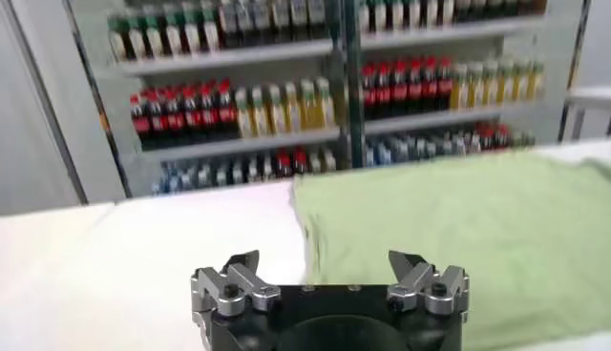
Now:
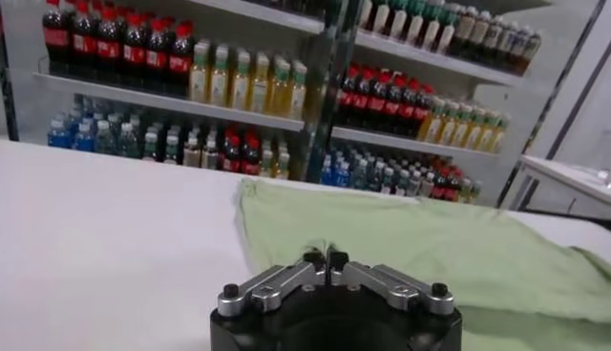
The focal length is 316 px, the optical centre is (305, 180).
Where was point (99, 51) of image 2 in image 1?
[170, 124]
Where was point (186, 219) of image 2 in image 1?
[254, 216]
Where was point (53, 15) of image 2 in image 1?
[136, 109]
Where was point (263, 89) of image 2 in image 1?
[297, 112]
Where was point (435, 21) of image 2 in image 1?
[432, 1]
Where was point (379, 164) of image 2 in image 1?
[420, 144]
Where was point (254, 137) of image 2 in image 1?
[302, 154]
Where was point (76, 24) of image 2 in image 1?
[151, 110]
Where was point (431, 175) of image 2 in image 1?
[475, 139]
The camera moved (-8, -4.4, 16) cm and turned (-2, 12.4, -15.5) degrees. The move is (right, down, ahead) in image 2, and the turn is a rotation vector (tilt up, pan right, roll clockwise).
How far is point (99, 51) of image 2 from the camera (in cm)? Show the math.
Same point in image 1: (170, 124)
Lens distortion: small
Without the rotation = (170, 124) rotated by (2, -12.4, 15.5) degrees = (104, 56)
Parallax in x = 104 - 99 = 5 px, too small to triangulate
Depth by eye ~ 101.0 cm
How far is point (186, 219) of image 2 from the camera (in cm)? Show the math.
Same point in image 1: (254, 216)
Lens distortion: small
Without the rotation = (254, 216) rotated by (2, -12.4, 15.5) degrees = (174, 181)
Parallax in y = 181 - 219 = -38 px
Pixels from centre = 181 - 180 = 1 px
Depth = (focal length * move down - pixels from centre * move ahead) / parallax = (316 * (-4.4) - 1 * 16) / (-38) = (-1390.4 - 16) / (-38) = -1406.4 / (-38) = 37.0 cm
